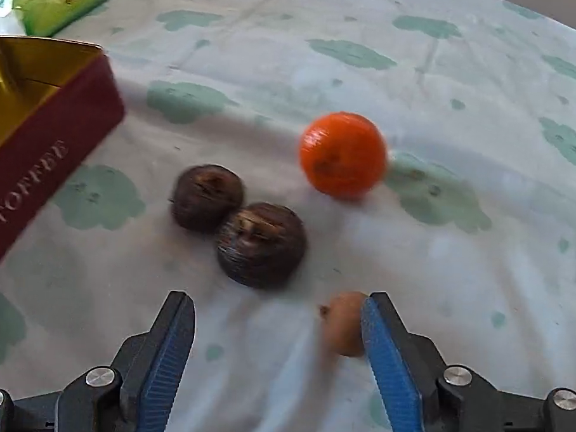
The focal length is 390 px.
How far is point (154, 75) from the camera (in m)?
0.273
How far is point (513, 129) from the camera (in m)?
0.233
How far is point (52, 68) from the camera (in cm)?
25.7
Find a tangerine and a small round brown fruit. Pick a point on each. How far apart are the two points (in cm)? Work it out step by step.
Tangerine: pixel (344, 155), depth: about 17.7 cm
Small round brown fruit: pixel (263, 243), depth: about 15.7 cm
Difference across the image: about 5.3 cm
Depth difference = 17.7 - 15.7 = 2.0 cm
Total distance = sqrt(difference across the image^2 + depth difference^2) = sqrt(5.3^2 + 2.0^2) = 5.7 cm
